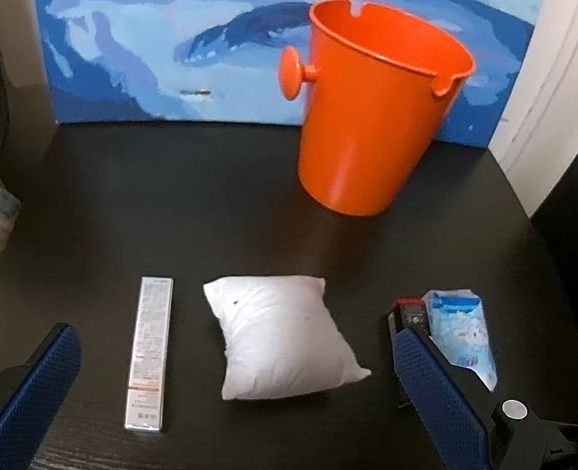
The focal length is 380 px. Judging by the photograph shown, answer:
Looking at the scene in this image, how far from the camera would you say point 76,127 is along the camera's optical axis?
1.072 feet

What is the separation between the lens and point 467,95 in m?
0.36

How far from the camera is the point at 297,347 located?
176mm

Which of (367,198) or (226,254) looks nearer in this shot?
(226,254)

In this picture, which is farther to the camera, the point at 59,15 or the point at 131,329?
the point at 59,15

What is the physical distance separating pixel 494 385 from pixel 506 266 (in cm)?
12.4

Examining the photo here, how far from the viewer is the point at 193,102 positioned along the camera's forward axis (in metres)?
0.33

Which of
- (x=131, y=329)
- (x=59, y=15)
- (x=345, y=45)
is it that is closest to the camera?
(x=345, y=45)

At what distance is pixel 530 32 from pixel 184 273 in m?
0.42

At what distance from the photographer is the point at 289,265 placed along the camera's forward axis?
10.65 inches

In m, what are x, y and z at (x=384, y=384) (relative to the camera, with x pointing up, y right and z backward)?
(-0.096, 0.064, -0.227)

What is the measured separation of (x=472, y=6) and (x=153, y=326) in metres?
0.38

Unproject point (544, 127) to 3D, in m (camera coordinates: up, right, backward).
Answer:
(0.140, 0.350, -0.411)

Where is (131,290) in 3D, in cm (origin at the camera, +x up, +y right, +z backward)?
(-3.8, -10.5, -23.6)

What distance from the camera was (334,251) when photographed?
284 millimetres

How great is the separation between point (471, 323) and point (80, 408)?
265 mm

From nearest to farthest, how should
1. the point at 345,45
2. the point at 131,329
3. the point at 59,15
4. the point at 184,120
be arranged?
the point at 345,45 < the point at 131,329 < the point at 59,15 < the point at 184,120

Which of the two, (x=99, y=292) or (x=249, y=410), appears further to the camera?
(x=99, y=292)

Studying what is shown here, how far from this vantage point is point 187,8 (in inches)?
10.49

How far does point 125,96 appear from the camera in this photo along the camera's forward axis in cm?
31.7

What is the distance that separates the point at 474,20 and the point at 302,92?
0.19 metres

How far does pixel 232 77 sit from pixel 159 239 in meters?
0.16

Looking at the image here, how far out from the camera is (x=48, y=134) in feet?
1.25
